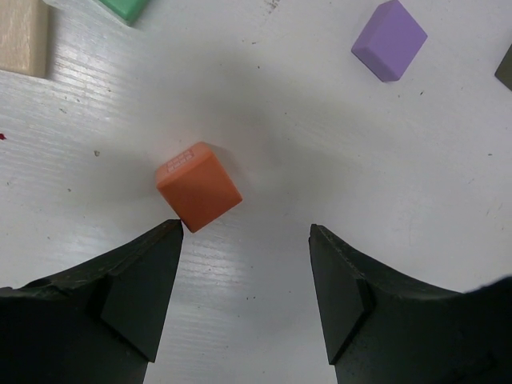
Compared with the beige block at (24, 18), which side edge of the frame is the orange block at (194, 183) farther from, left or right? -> left
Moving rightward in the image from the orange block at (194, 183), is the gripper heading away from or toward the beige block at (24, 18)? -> away from
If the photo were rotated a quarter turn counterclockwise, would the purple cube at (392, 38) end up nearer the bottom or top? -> top
